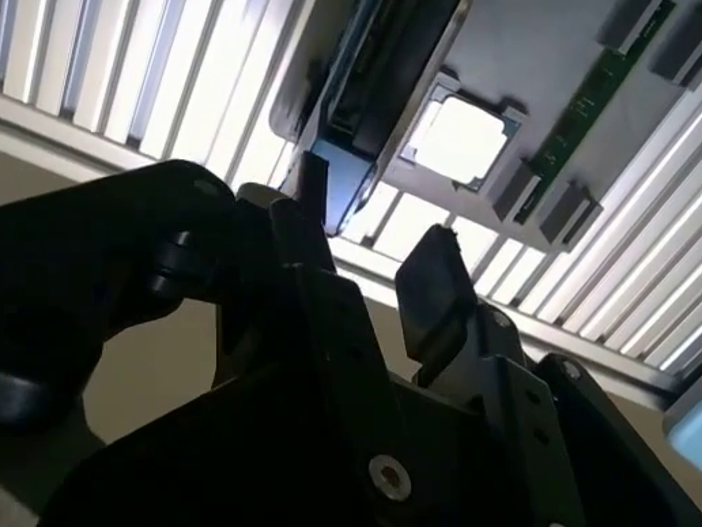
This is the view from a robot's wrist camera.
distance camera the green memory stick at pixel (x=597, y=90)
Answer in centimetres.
28
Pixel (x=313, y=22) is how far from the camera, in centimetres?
28
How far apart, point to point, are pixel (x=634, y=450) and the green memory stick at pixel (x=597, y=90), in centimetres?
24
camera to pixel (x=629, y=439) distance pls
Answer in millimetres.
97
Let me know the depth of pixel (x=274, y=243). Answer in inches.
4
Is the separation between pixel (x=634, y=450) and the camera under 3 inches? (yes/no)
no
